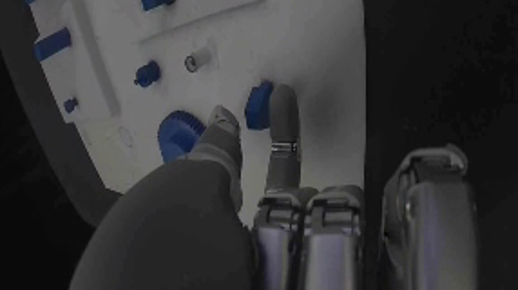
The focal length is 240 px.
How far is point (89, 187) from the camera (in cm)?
43.8
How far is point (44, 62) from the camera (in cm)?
26.5
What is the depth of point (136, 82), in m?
0.18
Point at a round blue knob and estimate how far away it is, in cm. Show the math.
Location: (180, 131)
Edge pixels: (161, 150), (195, 117)
Size in the image = √((195 − 161)² + (150 − 117)²) = 47 px
True size ≈ 3.8 cm
Distance = focal length × true size / size in the image = 240 × 3.8 / 47 = 19.4 cm
